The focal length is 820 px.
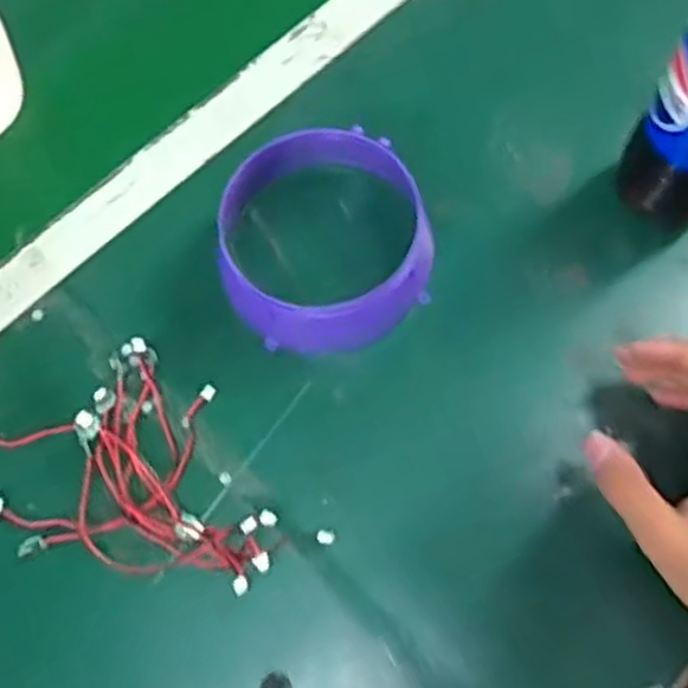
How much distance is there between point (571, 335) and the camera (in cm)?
48.6

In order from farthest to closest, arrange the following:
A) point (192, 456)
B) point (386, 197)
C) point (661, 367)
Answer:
point (386, 197) > point (192, 456) > point (661, 367)

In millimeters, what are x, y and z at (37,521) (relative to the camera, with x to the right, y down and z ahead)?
(-166, 95, 456)

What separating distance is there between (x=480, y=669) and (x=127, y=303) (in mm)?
283

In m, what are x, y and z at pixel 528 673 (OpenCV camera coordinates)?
(0.093, 0.165, 0.426)

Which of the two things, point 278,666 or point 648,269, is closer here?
point 278,666

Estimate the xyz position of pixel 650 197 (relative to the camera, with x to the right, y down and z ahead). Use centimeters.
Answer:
(18.6, -8.9, 49.0)

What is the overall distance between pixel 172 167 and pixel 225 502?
0.710 feet

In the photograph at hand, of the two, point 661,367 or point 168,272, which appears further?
point 168,272

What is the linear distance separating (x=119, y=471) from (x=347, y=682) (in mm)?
160

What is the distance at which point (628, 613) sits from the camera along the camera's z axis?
16.89 inches

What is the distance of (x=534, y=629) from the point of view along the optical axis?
43.3 cm

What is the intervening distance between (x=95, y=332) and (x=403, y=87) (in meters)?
0.256

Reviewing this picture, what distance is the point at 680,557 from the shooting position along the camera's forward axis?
388 mm

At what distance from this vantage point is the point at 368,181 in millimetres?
513

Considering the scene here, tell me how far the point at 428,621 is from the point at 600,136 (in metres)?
0.308

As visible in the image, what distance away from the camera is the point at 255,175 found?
1.543ft

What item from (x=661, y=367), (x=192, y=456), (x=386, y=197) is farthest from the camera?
(x=386, y=197)

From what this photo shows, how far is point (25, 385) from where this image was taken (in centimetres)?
48.3

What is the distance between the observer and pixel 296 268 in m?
0.507

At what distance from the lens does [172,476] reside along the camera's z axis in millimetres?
460
